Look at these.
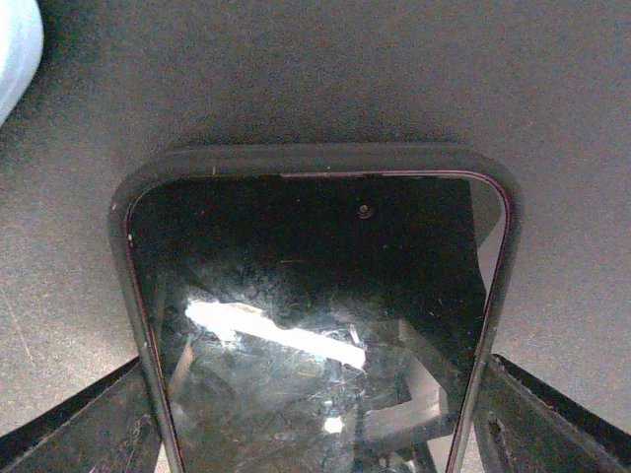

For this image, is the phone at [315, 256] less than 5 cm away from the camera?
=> no
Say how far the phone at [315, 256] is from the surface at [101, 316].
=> 5.3 cm
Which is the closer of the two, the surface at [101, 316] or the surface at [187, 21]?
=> the surface at [187, 21]
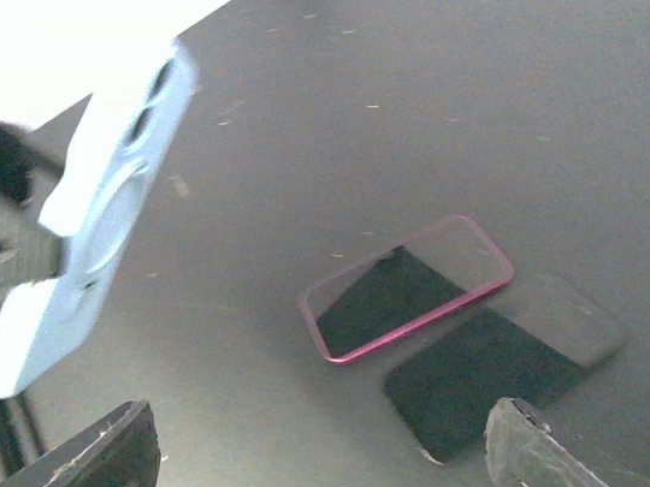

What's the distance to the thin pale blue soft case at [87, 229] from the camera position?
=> 16.5 cm
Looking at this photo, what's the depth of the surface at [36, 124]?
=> 68.5 cm
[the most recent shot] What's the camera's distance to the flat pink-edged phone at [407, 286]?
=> 35.7 cm
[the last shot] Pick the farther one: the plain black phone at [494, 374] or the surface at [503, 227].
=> the surface at [503, 227]
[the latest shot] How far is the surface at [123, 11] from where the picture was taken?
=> 73.3 cm
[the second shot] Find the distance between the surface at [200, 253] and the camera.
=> 43.7 cm
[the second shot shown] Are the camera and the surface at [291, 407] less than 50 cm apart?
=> yes
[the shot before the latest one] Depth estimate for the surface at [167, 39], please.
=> 6.3 cm
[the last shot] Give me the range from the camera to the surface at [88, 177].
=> 15.7 cm
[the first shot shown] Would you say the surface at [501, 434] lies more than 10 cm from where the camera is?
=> no
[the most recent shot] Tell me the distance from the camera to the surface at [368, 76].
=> 54.1 cm
